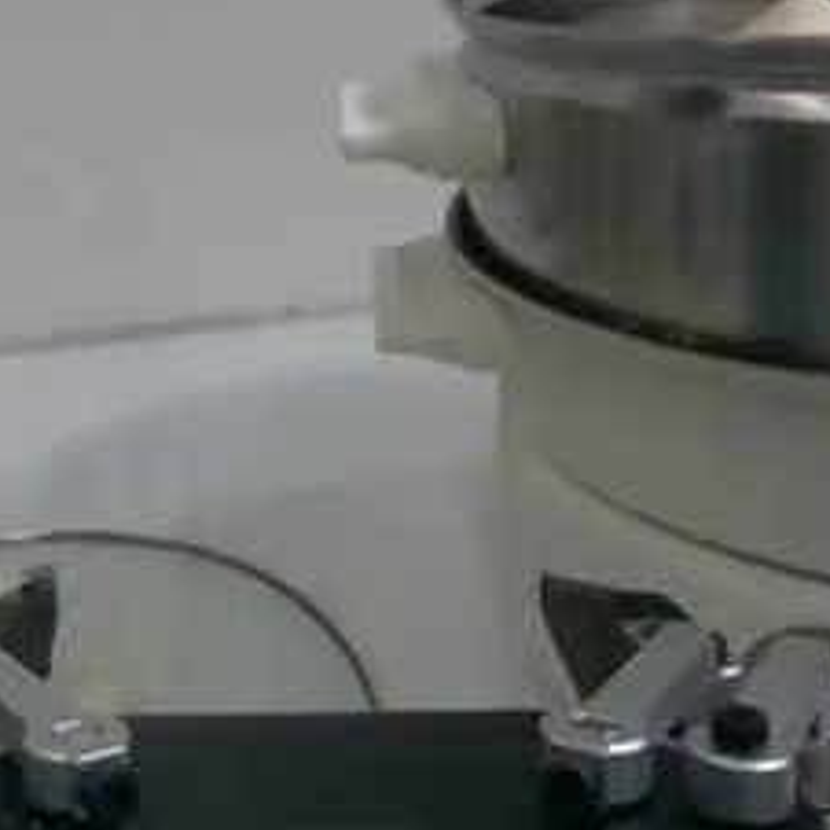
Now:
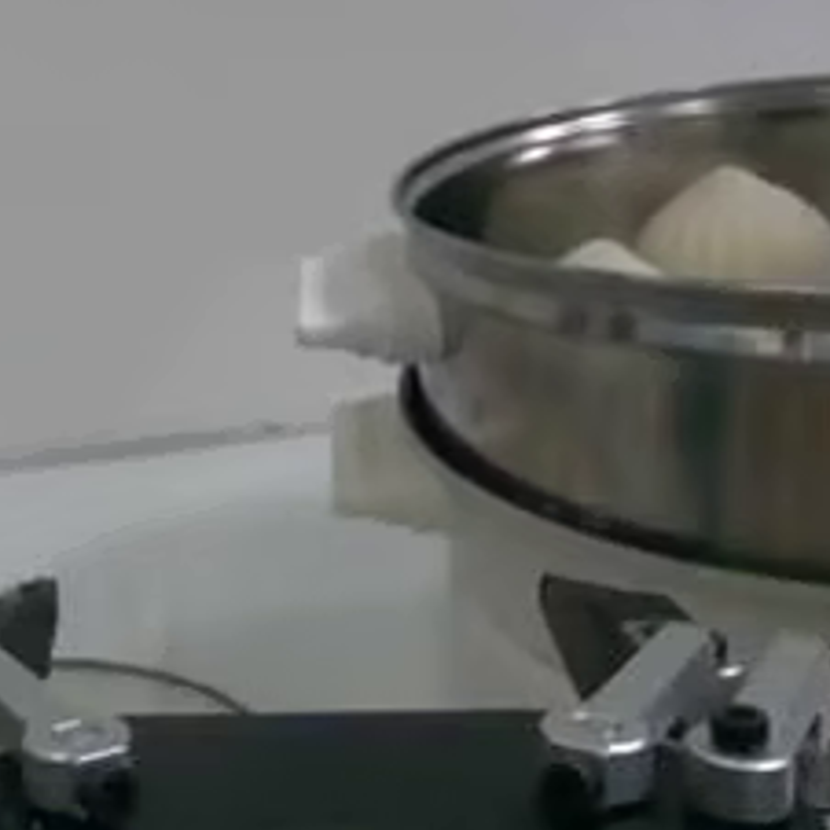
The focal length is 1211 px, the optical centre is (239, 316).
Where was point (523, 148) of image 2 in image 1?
out of view
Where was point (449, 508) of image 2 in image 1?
[508, 340]
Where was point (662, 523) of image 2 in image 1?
[752, 329]
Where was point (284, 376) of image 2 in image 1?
[306, 255]
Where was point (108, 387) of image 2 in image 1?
[121, 266]
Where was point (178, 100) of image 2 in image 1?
out of view
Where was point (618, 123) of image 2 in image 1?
out of view
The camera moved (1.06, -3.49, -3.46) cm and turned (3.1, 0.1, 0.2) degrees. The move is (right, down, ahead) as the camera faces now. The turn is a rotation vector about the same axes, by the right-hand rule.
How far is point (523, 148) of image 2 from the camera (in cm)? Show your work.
In image 1: out of view, so can't triangulate
Depth ≈ 48.2 cm
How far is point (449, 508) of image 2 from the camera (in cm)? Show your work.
In image 1: (508, 340)
Lens distortion: small
Without the rotation = (508, 340) rotated by (-3.1, -0.1, -0.2) degrees = (507, 405)
Parallax in y = 405 − 508 = -103 px
Pixels from centre = 405 − 316 = 89 px
Depth = (focal length × move down − pixels from centre × move ahead) ÷ parallax = (1211 × (-3.49) − 89 × (-3.46)) ÷ (-103) = (-4226.39 − (-307.94)) ÷ (-103) = -3918.45 ÷ (-103) = 38.0 cm
